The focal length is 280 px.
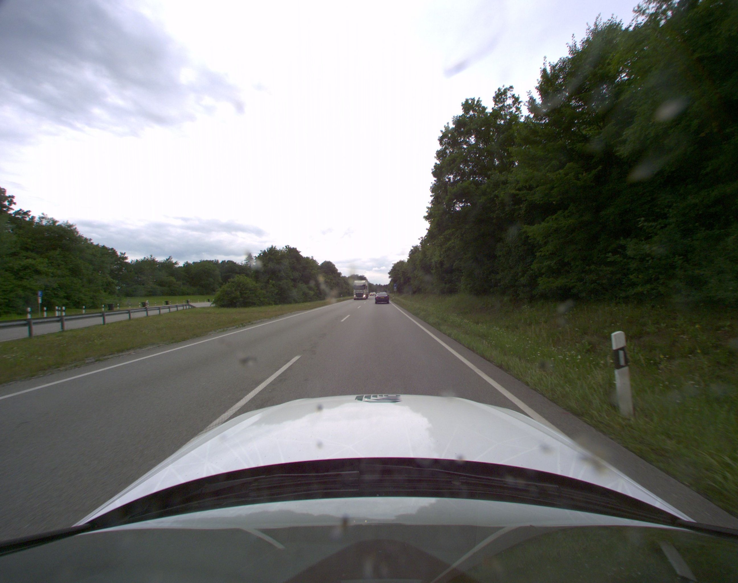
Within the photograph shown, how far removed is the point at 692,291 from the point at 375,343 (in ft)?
25.1

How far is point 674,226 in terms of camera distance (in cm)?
741

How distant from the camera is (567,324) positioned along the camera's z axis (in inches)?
344

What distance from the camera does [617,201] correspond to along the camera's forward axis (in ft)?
27.6

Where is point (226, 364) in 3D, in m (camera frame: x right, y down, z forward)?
(-3.22, 1.61, 6.02)

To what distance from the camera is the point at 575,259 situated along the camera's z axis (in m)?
9.51

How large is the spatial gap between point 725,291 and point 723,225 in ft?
6.85

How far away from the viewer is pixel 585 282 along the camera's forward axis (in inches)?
383

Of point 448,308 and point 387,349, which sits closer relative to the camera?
point 387,349

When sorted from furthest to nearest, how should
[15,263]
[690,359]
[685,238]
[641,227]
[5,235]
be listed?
[5,235], [15,263], [641,227], [685,238], [690,359]

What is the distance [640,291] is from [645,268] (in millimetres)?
1090

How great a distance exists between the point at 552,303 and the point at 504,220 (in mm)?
5800

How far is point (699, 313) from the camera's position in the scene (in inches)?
240

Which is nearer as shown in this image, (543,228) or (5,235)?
(543,228)

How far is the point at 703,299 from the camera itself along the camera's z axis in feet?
20.1

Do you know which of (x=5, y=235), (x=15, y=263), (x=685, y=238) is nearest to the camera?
(x=685, y=238)

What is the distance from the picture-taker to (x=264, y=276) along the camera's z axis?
5140cm

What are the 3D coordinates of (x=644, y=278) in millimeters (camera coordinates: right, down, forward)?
(7418, -313, 7581)

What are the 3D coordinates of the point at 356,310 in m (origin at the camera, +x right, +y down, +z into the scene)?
(-1.45, 1.71, 22.61)

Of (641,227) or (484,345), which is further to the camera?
(641,227)

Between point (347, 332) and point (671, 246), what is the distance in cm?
974

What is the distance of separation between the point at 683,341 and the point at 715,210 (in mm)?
3852

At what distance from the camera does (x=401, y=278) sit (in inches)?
2825
